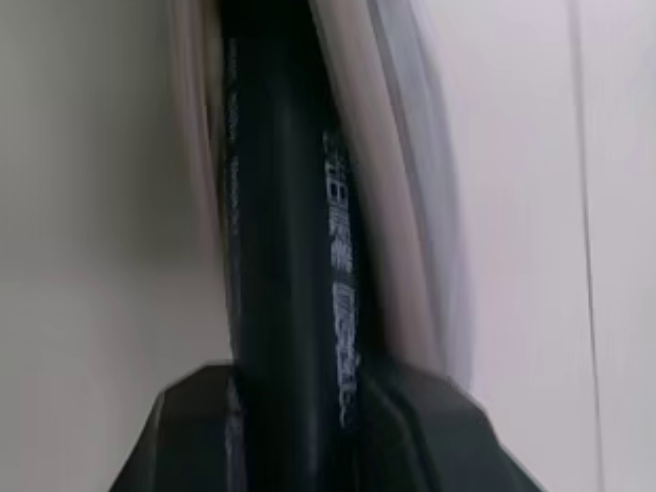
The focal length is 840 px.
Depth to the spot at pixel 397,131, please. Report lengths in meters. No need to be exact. 0.10
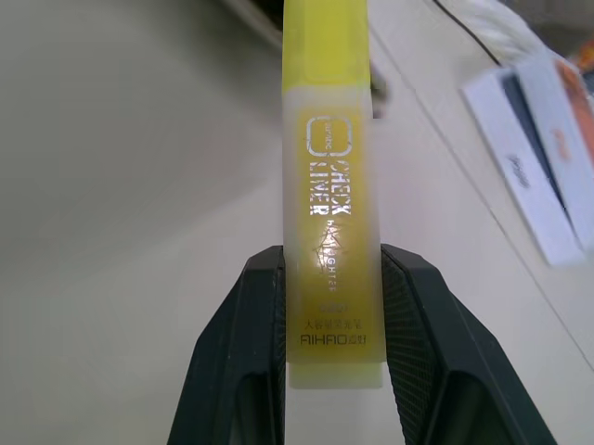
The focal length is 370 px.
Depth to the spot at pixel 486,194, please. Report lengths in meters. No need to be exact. 0.31
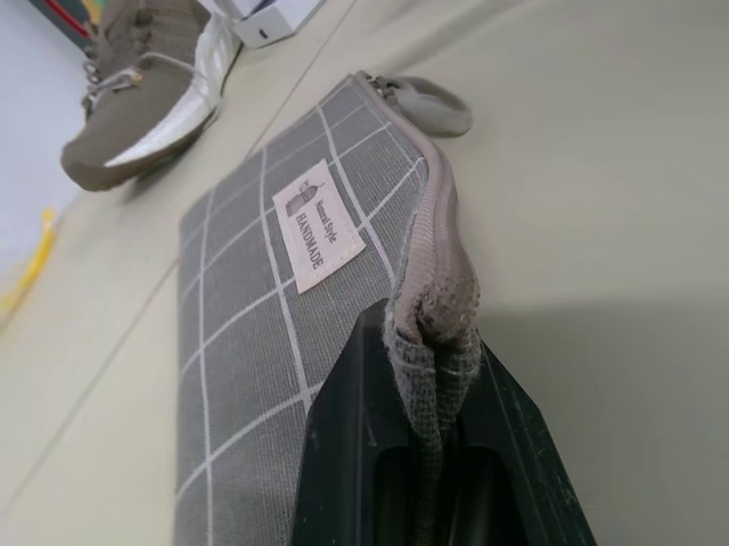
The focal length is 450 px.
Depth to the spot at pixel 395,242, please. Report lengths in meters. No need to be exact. 0.12
